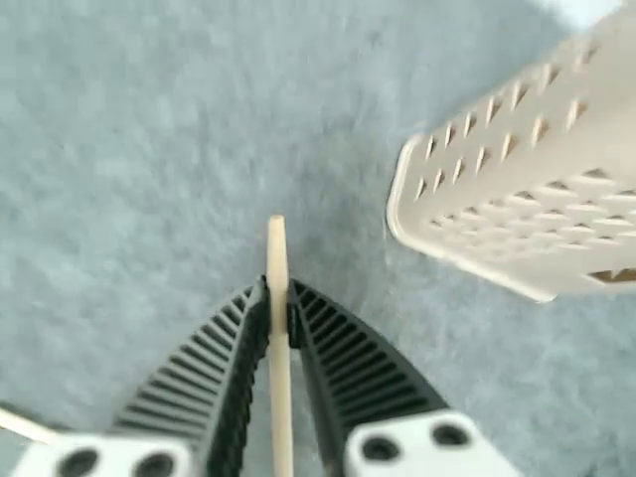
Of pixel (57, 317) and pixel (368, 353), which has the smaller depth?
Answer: pixel (368, 353)
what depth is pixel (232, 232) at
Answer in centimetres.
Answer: 22.9 cm
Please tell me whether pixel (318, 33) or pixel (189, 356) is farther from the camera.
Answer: pixel (318, 33)
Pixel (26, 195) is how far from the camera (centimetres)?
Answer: 20.0 cm
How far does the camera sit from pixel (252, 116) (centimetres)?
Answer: 24.3 cm
